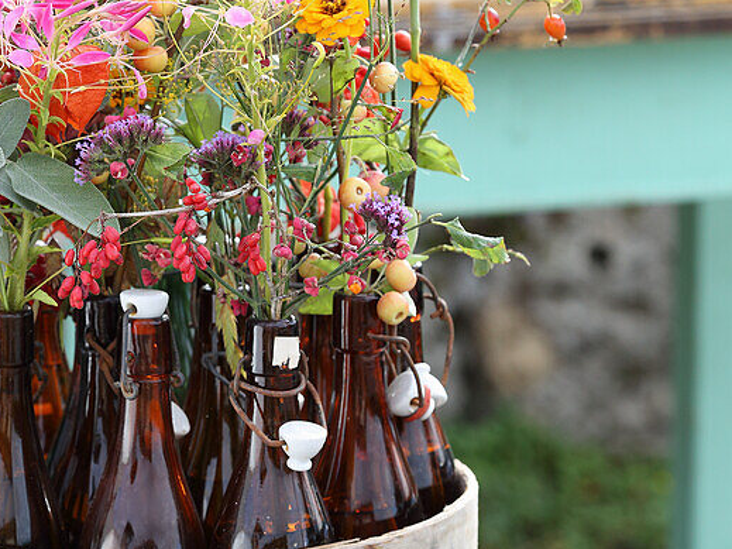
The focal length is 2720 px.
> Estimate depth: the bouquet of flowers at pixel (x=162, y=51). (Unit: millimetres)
1426mm or so.
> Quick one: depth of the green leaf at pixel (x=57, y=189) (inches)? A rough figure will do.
I'd say 55in.
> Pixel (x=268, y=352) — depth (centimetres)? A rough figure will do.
Roughly 145cm.
